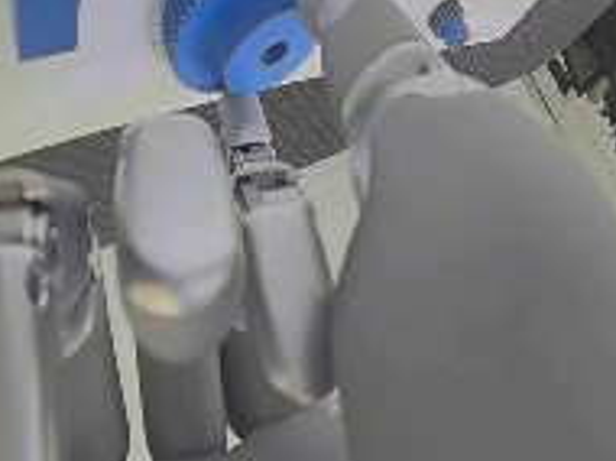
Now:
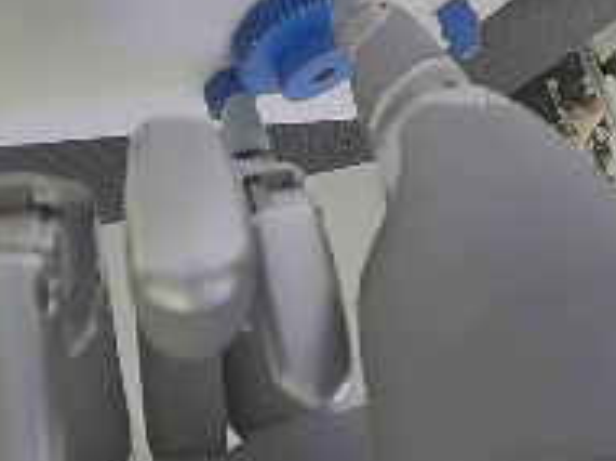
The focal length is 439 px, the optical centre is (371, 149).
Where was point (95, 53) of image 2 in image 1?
out of view
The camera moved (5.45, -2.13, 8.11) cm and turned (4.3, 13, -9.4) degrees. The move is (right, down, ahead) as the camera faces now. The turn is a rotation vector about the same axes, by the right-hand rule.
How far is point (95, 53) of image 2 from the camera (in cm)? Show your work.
In image 1: out of view, so can't triangulate
Estimated depth ≈ 11.9 cm
